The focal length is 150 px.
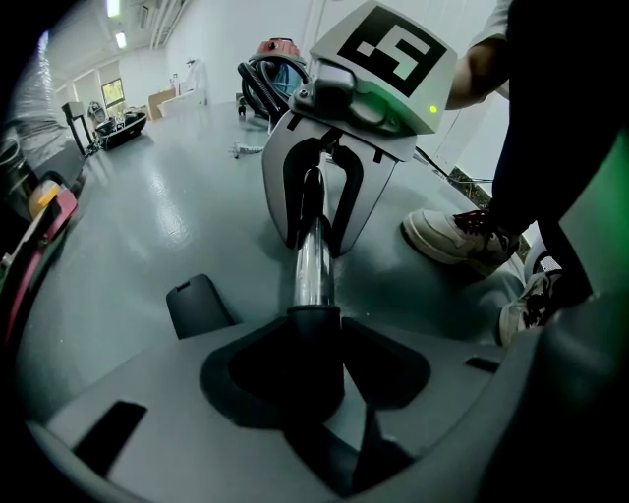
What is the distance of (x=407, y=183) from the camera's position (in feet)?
1.269

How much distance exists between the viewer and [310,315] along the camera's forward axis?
0.298 feet

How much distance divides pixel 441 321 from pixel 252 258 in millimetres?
252

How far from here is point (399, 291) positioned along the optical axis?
16.6cm

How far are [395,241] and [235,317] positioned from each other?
0.775 feet

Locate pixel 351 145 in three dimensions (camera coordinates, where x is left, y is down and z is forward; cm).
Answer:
(-2.6, -7.4, 9.3)

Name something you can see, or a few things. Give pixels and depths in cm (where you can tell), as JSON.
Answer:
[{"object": "nozzle", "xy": [198, 305]}, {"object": "wand", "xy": [312, 264], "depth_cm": 10.8}]

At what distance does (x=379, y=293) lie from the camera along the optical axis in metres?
0.159

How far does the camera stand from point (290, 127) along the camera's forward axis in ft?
0.308

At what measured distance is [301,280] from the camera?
104 mm

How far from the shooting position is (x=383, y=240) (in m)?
0.214

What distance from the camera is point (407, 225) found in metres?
0.226

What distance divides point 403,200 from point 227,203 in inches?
14.12

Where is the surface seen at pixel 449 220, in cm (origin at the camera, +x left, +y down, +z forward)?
(-23.3, -4.8, 20.1)

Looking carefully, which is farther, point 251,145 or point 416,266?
point 251,145

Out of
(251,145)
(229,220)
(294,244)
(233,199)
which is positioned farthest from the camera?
(251,145)

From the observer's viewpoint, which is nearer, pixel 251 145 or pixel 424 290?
pixel 424 290
